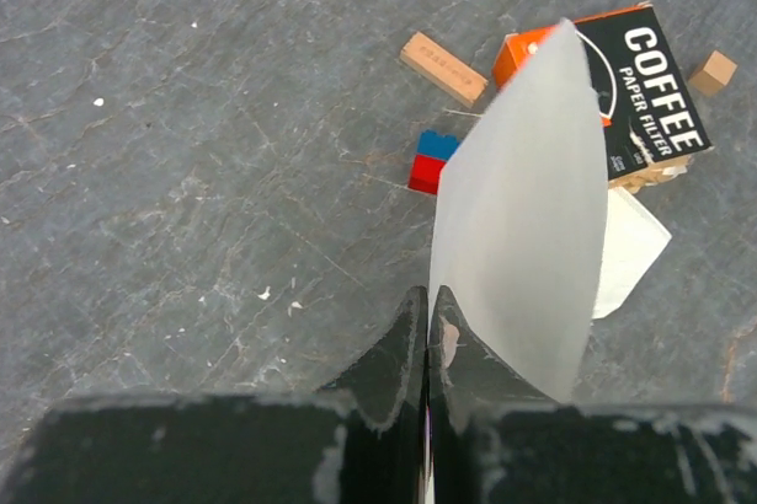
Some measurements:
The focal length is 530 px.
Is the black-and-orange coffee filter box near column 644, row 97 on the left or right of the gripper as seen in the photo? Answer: Right
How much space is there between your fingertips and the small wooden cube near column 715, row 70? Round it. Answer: About 44 cm
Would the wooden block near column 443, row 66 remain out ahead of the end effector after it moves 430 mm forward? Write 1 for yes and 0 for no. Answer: 0
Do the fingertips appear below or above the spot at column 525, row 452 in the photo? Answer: Above
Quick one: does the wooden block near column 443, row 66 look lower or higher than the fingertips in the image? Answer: Higher
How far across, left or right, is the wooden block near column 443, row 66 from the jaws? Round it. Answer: Right 1 cm
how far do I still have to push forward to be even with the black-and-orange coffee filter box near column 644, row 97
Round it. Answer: About 27 cm
